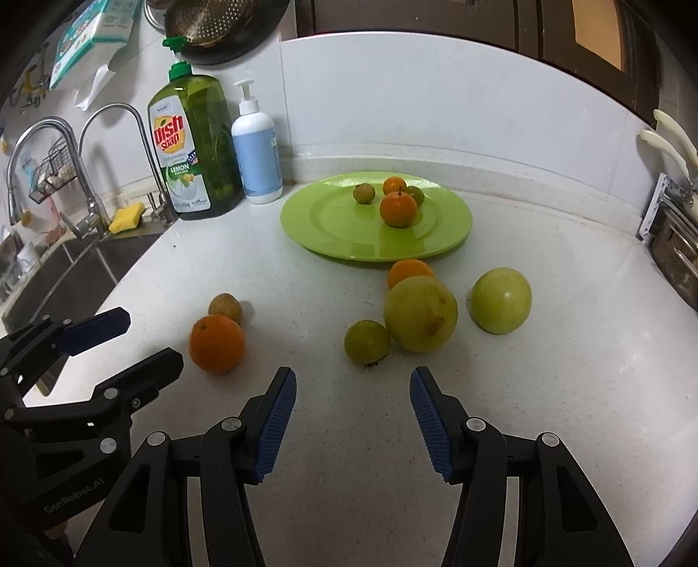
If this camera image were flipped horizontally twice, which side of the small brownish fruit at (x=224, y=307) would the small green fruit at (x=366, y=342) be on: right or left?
right
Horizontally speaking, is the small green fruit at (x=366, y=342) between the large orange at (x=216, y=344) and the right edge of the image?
yes
